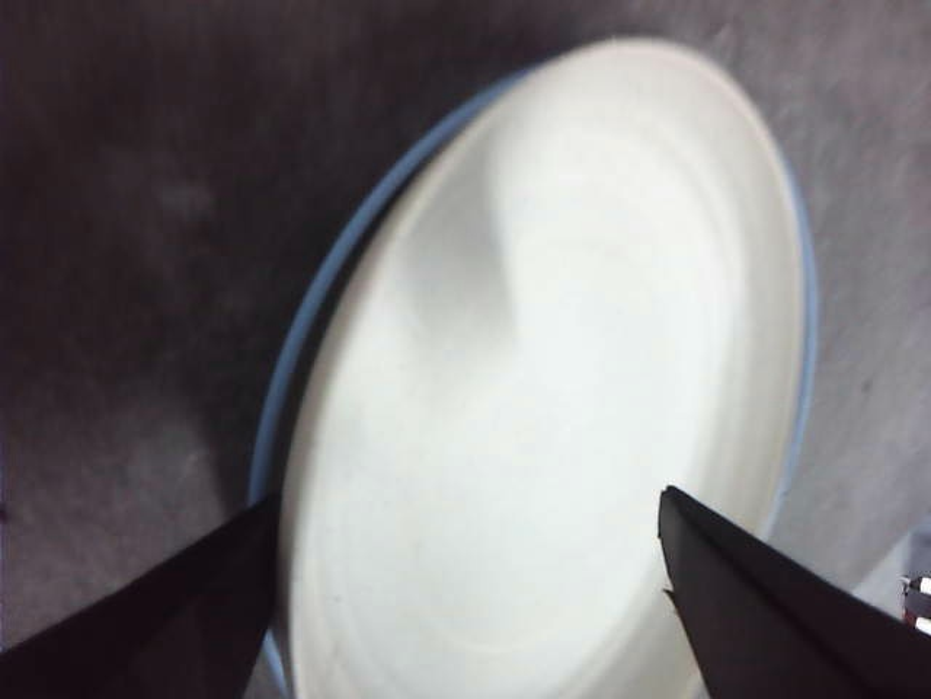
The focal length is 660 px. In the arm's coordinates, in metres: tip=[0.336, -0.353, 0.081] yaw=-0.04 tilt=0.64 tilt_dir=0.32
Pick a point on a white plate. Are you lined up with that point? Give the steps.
White plate: pixel (554, 392)
Going straight down, the gripper lands at: (392, 460)
Offset right in the picture ≈ 0.056 m
Offset up in the picture ≈ 0.008 m
Picture right, in the arm's axes = (cos(yaw), sin(yaw)) = (cos(-0.04), sin(-0.04)) = (0.999, -0.040)
Picture up, in the arm's axes = (-sin(yaw), cos(yaw)) = (0.040, 0.999)
Move = offset right * picture right + offset up * picture up = 0.056 * (0.999, -0.040) + 0.008 * (0.040, 0.999) = (0.056, 0.006) m
New position = tip + move = (0.336, -0.353) + (0.056, 0.006) = (0.392, -0.347) m
Length of the move = sqrt(0.056^2 + 0.006^2) = 0.056 m
Lined up (within 0.02 m)? 0.056 >= 0.02, so no
